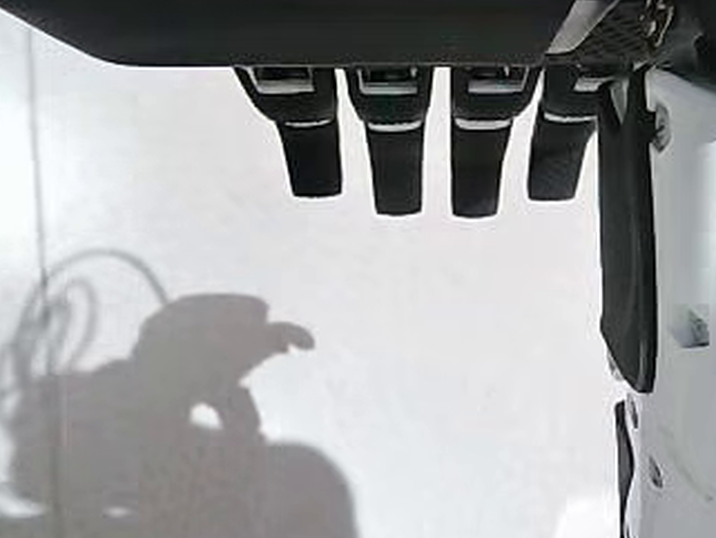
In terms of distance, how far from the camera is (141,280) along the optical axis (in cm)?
52.7

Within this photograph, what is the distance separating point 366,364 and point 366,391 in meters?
0.02

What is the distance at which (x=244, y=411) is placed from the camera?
519mm

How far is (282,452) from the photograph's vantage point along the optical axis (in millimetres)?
517

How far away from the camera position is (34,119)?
0.54 metres

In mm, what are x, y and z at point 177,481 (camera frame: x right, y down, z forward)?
(-116, 139, 496)

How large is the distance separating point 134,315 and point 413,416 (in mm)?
211

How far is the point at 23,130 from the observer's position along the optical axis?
21.07 inches

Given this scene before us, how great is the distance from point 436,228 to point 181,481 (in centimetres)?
27.1

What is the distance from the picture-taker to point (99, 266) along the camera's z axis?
52.2cm

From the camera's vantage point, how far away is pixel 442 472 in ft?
1.77

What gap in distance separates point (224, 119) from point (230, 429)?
0.776 feet

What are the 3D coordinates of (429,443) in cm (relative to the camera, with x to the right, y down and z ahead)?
(5.4, 13.1, 54.6)

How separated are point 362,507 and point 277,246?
20.1 cm

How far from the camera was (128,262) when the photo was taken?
20.81 inches

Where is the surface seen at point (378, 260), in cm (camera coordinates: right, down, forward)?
(1.7, -0.7, 58.1)

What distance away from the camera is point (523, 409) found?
573 mm

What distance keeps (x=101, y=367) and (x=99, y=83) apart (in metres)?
0.21
